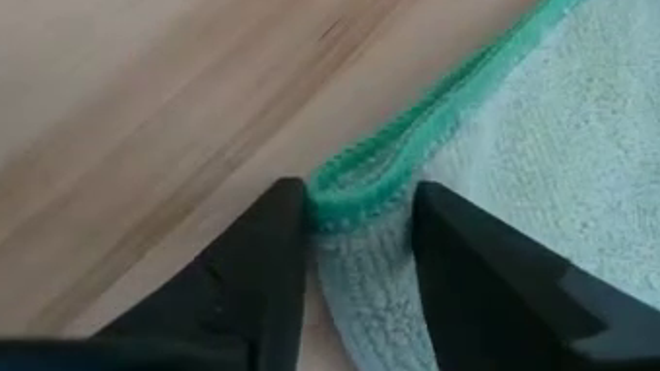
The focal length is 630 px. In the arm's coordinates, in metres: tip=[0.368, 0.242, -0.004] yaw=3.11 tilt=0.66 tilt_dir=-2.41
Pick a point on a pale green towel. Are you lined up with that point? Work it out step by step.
Pale green towel: at (647, 127)
Going straight down, the gripper lands at: (350, 218)
Error right in the picture ≈ 0.080 m
Error up in the picture ≈ 0.018 m
Picture right, in the arm's axes = (cos(yaw), sin(yaw)) = (cos(3.11), sin(3.11)) = (-1.000, 0.032)
Picture up, in the arm's axes = (-sin(yaw), cos(yaw)) = (-0.032, -1.000)
Move = error right × picture right + error up × picture up = 0.080 × (-1.000, 0.032) + 0.018 × (-0.032, -1.000) = (-0.081, -0.015) m
New position = tip + move = (0.368, 0.242) + (-0.081, -0.015) = (0.287, 0.227) m
Length of the move = √((-0.081)² + (-0.015)²) = 0.082 m
Lined up (within 0.02 m)? 0.082 ≥ 0.02, so no
